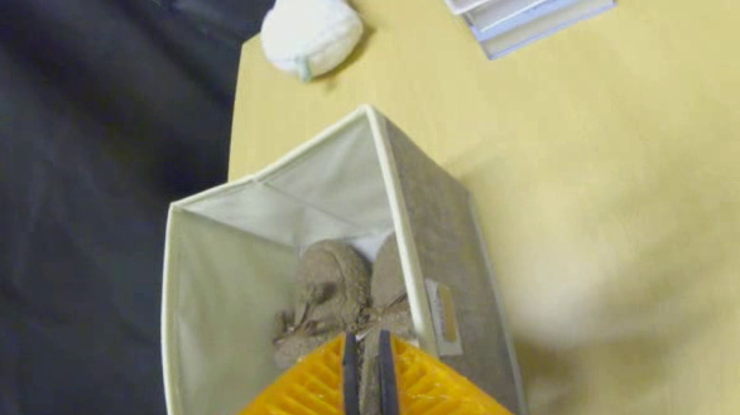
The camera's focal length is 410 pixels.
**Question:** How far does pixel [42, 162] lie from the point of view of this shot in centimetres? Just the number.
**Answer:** 43.6

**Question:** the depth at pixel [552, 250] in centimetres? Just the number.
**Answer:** 31.0

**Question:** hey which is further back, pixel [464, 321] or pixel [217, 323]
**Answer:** pixel [217, 323]

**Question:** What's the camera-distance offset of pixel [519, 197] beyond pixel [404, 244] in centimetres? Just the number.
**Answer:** 15.4

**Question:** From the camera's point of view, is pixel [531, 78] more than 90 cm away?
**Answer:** No

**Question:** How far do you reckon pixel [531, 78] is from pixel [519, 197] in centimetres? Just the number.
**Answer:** 14.2

